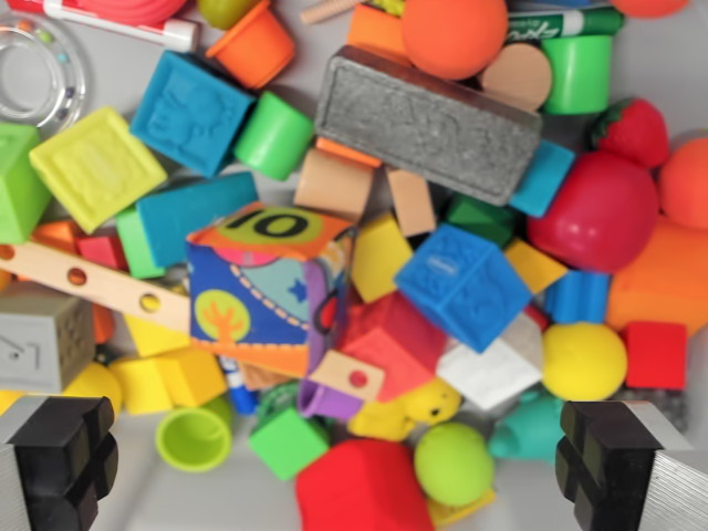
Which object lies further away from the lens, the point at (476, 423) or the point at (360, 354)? point at (476, 423)
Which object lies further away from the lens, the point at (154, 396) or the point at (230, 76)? point at (154, 396)
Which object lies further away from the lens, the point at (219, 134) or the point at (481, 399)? point at (481, 399)
